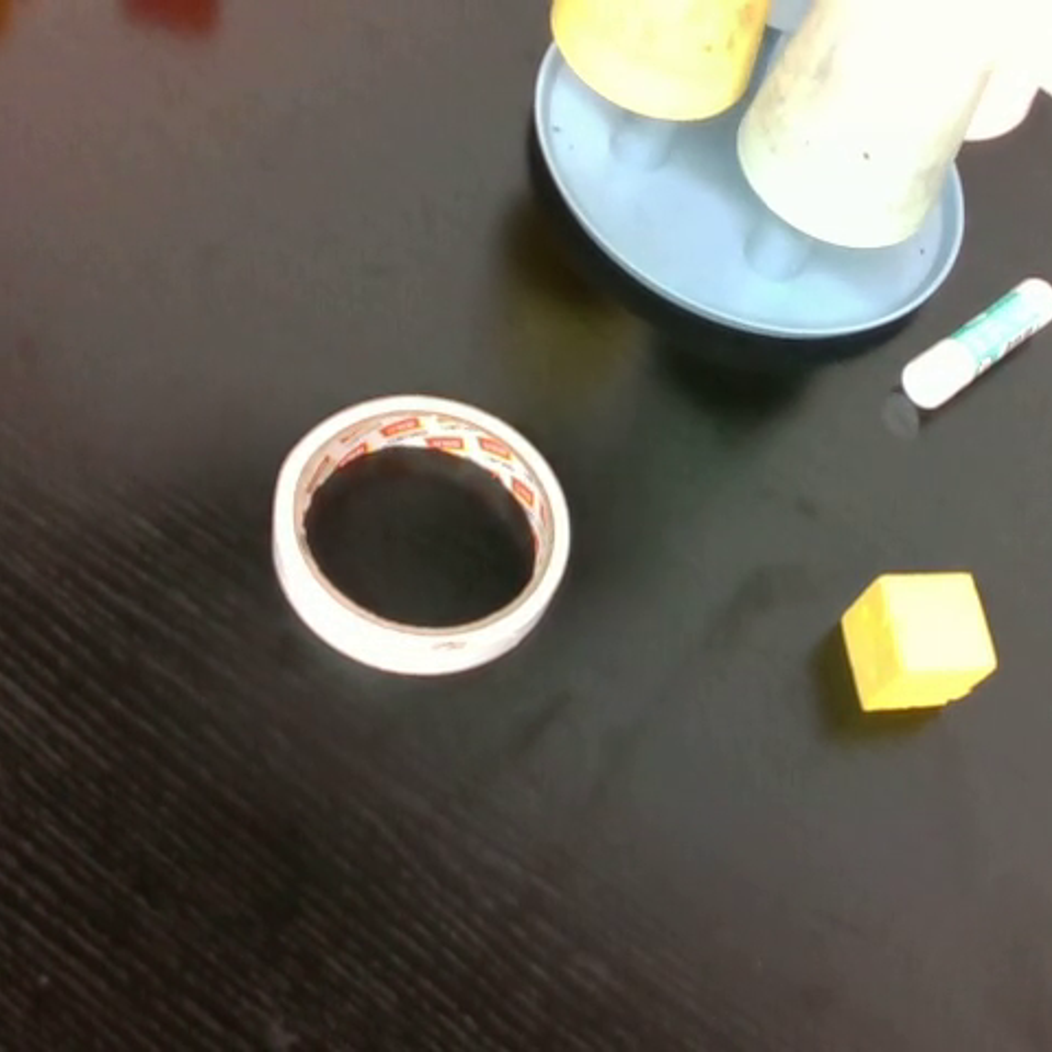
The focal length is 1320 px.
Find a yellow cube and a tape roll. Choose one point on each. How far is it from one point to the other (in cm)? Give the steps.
Yellow cube: pixel (919, 641), depth ~ 45.4 cm
Tape roll: pixel (456, 428), depth ~ 45.7 cm
Offset in the image plane ~ 17.5 cm
Depth offset = 45.7 - 45.4 = 0.3 cm
Distance = sqrt(offset in the image plane**2 + depth offset**2) = sqrt(17.5**2 + 0.3**2) = 17.5 cm
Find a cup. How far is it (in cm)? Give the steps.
Location: (669, 60)
Edges: (566, 60), (755, 60)
Size in the image = 755 - 566 = 189 px
Actual size ~ 7.0 cm
Distance = focal length * actual size / size in the image = 1320 * 7.0 / 189 = 48.9 cm
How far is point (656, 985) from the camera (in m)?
0.41
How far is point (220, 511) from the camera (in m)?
0.42
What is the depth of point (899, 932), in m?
0.45
